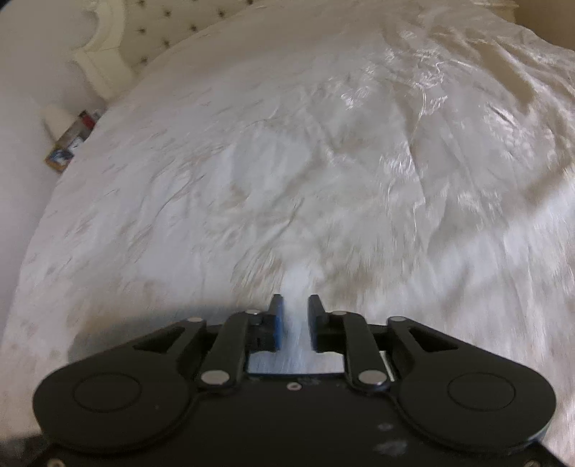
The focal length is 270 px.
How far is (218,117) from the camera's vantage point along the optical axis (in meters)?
0.426

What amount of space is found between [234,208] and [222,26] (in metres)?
1.065

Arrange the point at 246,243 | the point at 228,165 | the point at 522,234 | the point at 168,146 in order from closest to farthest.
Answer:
the point at 522,234
the point at 246,243
the point at 228,165
the point at 168,146

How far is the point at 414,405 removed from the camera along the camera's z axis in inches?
1.73

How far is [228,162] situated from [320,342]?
0.285 m

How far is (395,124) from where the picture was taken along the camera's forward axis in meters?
0.256

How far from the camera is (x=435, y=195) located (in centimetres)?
19.4

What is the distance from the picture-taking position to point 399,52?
351mm

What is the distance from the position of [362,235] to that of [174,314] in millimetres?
183

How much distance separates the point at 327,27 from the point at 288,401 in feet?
2.539

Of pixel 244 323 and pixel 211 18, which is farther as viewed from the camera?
pixel 211 18

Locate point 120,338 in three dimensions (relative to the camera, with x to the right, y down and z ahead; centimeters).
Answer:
(-19.4, 11.2, 23.5)

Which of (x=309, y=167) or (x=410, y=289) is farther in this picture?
(x=309, y=167)

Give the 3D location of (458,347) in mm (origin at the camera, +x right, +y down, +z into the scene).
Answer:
(49, 33, 64)

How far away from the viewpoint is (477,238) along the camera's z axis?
0.532 feet

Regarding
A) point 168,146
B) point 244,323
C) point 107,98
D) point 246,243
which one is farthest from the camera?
point 107,98

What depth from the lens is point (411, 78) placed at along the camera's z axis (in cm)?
29.5

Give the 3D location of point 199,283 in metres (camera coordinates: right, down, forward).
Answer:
(-0.088, 0.043, 0.235)

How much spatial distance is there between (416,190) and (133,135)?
0.728 m

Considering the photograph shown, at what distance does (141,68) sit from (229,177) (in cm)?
133.6

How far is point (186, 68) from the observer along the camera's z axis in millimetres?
763

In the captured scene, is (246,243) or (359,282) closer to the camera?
(359,282)

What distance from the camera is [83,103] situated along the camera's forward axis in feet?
3.701
